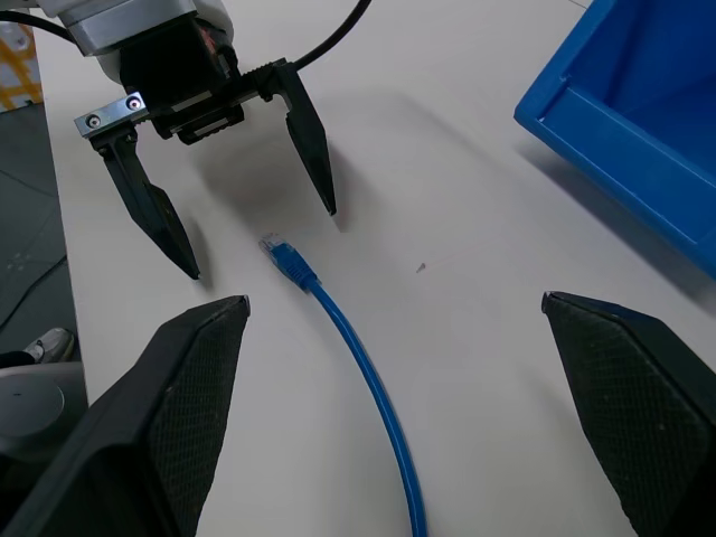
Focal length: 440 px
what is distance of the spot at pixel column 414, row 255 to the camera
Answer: 220 millimetres
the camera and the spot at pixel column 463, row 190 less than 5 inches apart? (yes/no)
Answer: no
